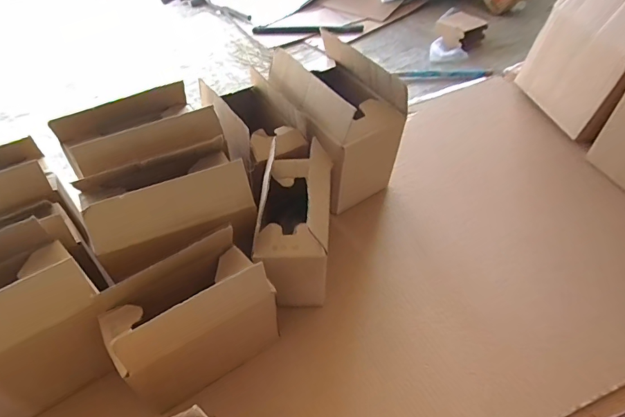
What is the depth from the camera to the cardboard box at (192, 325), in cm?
51.8
